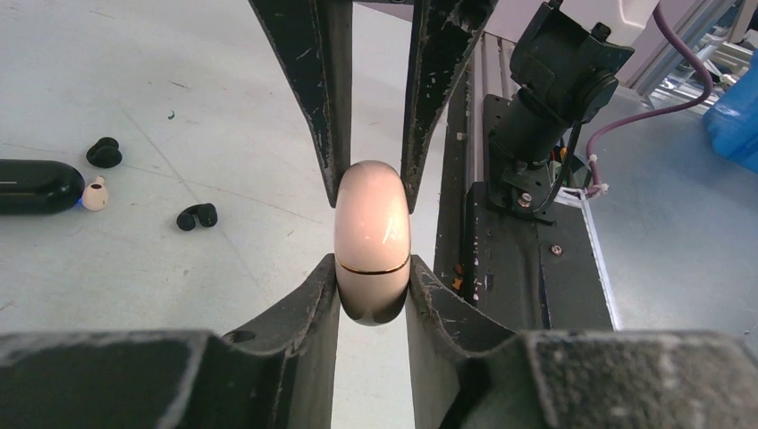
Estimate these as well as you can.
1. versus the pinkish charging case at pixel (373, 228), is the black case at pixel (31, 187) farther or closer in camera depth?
farther
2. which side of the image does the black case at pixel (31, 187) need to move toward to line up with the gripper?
right
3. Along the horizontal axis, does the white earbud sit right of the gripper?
No.
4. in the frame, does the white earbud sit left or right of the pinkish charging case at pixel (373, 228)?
left
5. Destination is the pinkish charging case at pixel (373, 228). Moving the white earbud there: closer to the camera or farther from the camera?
closer
